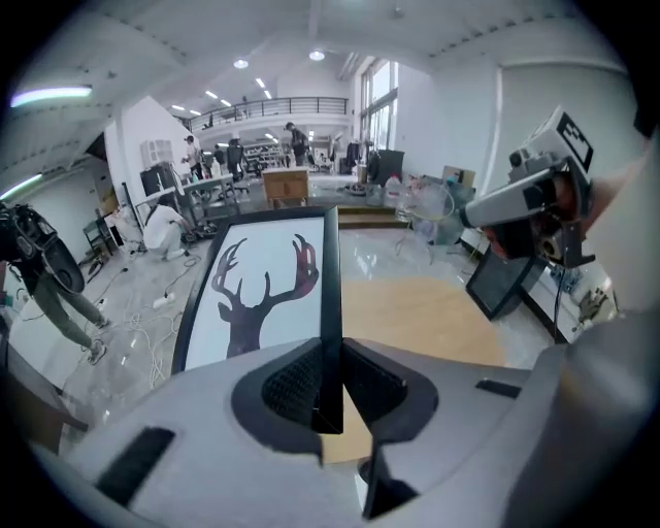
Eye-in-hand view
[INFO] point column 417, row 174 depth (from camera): 2.6 m.
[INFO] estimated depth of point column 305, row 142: 3.2 m.
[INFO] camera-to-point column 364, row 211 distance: 2.4 m.
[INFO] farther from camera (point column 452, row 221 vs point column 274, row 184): Point column 274, row 184.
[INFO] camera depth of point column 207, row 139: 4.7 m.
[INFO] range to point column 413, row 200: 2.0 m.
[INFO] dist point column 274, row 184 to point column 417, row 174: 2.6 m.
